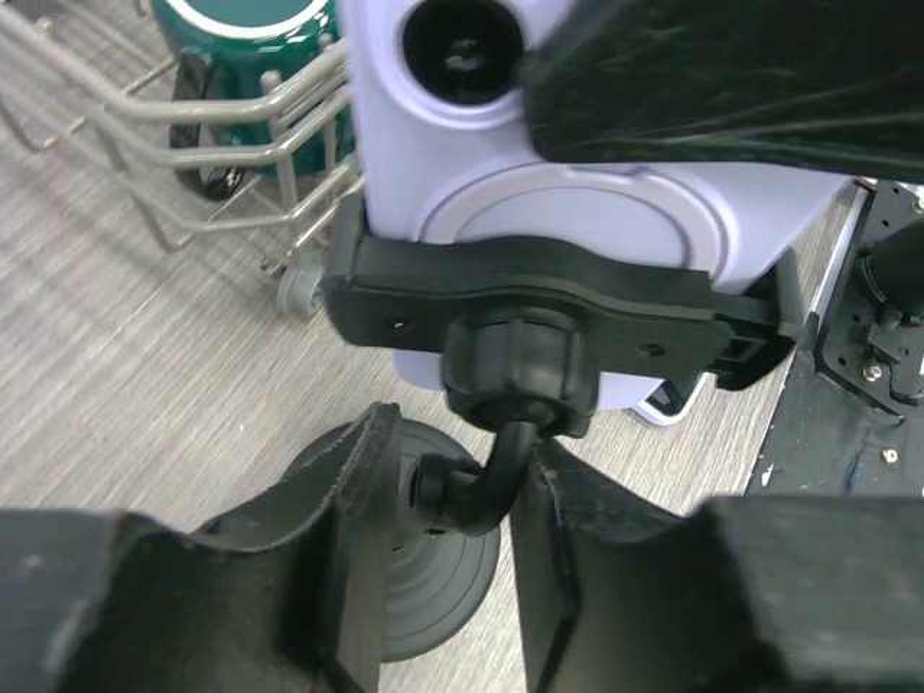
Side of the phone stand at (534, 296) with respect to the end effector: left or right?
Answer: right
